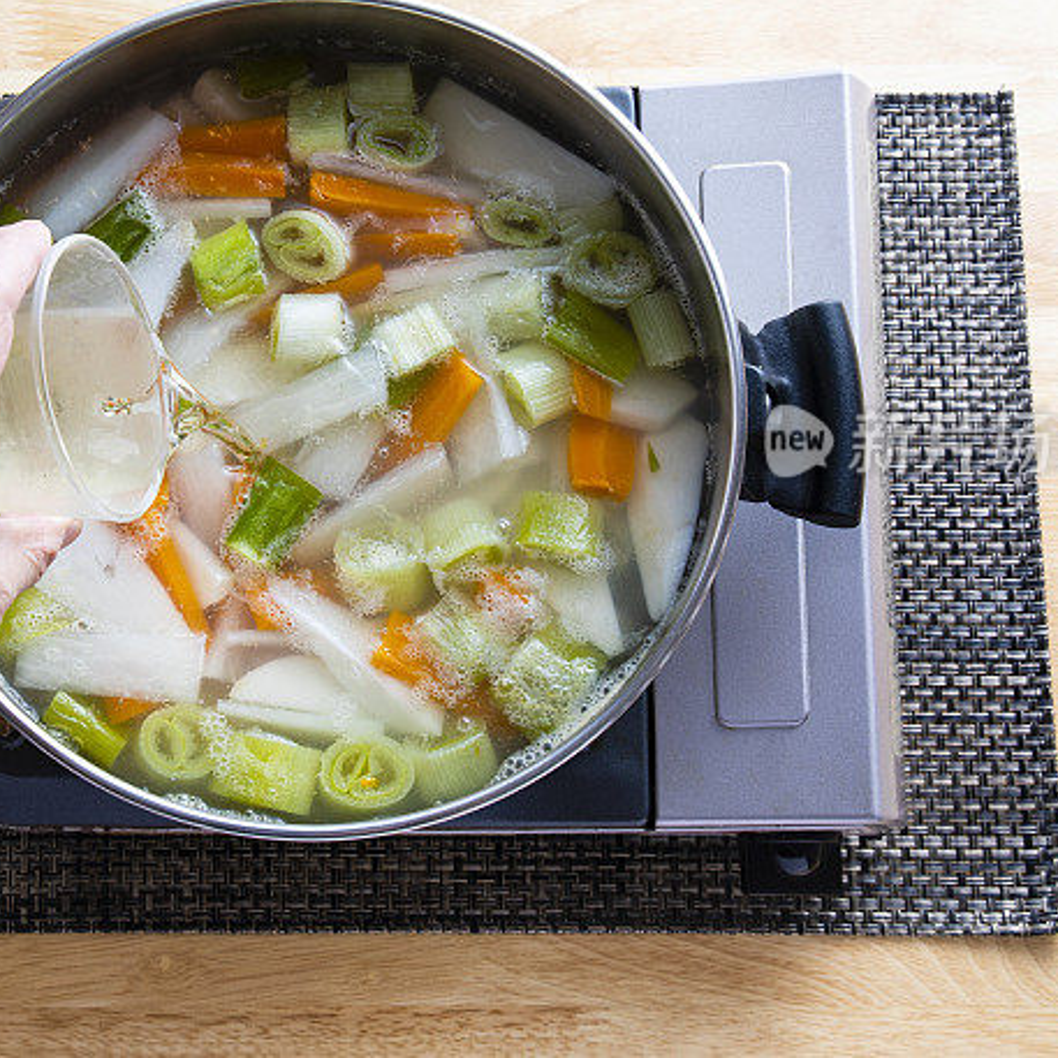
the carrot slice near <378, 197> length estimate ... 5.1 centimetres
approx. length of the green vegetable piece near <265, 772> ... 3.3 centimetres
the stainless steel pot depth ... 64.7 centimetres
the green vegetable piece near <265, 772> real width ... 2.3 centimetres
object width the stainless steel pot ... 25.7 centimetres
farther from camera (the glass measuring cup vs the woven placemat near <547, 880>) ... the woven placemat
